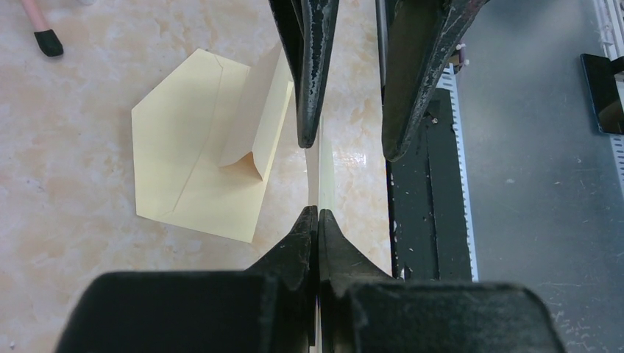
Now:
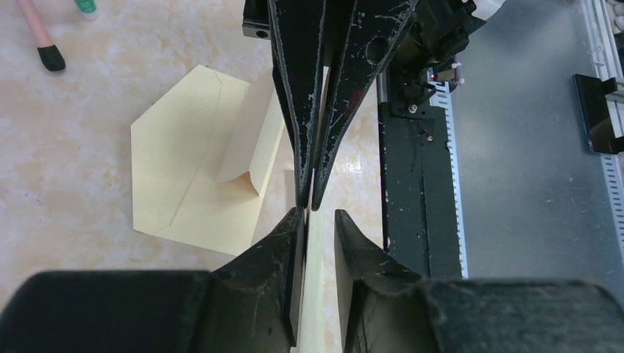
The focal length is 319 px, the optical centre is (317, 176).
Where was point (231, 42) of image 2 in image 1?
[231, 25]
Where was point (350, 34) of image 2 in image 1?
moved
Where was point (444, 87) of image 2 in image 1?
[449, 68]
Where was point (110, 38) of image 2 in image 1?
[107, 23]
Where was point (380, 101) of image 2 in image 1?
[383, 84]
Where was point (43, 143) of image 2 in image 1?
[43, 130]
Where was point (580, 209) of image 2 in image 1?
[589, 191]
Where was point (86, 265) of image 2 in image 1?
[90, 251]
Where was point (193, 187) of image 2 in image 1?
[196, 172]
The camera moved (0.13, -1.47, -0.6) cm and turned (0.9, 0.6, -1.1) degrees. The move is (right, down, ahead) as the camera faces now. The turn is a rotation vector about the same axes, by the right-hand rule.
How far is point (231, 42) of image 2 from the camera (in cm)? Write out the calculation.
Same point in image 1: (231, 25)
Lens distortion: small
Without the rotation = (231, 25) rotated by (-0.9, -0.6, 1.1) degrees = (231, 29)
Shift in y = 29 − 42 = -13 px
Pixels from centre = 29 − 176 = -147 px
Depth = (focal length × move down − pixels from centre × move ahead) / shift = (319 × (-1.47) − (-147) × (-0.6)) / (-13) = (-468.93 − 88.2) / (-13) = -557.13 / (-13) = 42.9 cm
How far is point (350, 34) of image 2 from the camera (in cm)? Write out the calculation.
Same point in image 1: it moved, so can't triangulate
Estimated depth ≈ 10.9 cm
